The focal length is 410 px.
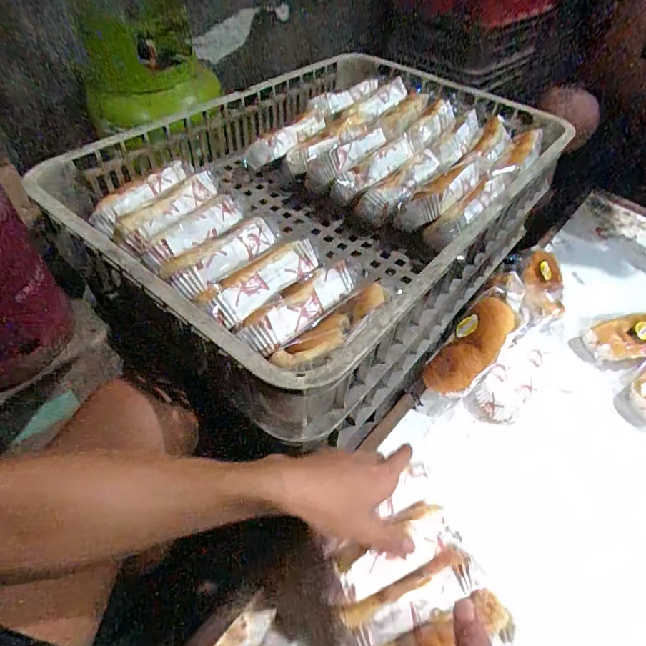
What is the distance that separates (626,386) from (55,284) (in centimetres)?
72.3

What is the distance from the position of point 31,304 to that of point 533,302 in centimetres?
65.1

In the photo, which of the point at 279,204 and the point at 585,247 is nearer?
the point at 279,204

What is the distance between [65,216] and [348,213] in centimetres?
31.3

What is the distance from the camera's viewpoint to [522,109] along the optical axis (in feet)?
2.038

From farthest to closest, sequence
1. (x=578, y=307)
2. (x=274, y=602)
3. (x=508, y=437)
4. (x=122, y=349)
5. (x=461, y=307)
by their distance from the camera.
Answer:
(x=578, y=307)
(x=461, y=307)
(x=508, y=437)
(x=122, y=349)
(x=274, y=602)

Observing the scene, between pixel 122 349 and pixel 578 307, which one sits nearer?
pixel 122 349

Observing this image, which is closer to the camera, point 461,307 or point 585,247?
point 461,307

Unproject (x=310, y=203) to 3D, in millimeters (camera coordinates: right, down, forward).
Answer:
(-17, -159, 548)

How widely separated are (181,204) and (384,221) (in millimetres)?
239

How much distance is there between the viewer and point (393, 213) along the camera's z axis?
19.71 inches

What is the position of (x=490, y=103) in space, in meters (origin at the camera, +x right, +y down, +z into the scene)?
(0.266, -0.348, 0.654)

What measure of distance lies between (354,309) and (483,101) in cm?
49.3

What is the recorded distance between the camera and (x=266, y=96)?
0.603 m

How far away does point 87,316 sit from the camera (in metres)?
0.438

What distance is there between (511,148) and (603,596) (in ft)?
1.789

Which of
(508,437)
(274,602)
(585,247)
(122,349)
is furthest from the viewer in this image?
(585,247)

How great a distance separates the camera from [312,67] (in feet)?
2.044

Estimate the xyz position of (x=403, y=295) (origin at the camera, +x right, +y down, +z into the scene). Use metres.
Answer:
(0.067, -0.023, 0.345)

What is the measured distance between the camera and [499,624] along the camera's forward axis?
1.125 ft

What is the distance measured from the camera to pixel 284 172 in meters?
0.587

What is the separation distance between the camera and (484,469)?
0.510m

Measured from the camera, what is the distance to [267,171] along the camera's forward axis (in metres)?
0.591
